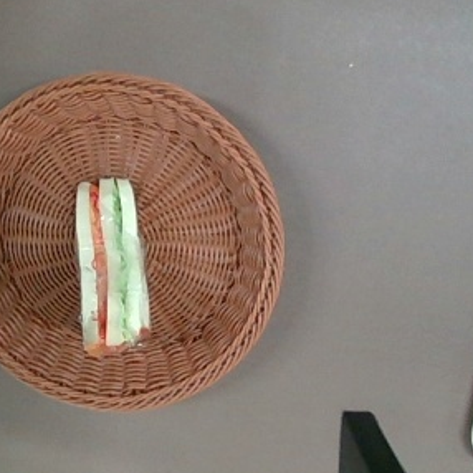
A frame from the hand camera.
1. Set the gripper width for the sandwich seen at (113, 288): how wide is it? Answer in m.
0.049 m wide.
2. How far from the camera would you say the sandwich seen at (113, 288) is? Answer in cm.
That's 49.9 cm.
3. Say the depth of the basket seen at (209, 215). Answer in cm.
I'd say 56.9 cm.
